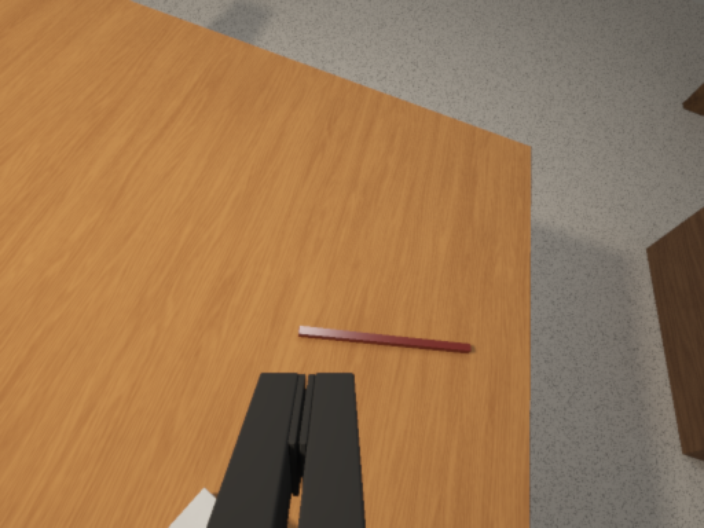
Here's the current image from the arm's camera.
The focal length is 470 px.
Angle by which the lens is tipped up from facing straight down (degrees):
35 deg
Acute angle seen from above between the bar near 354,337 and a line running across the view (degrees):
0 deg
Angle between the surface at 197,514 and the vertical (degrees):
90 deg
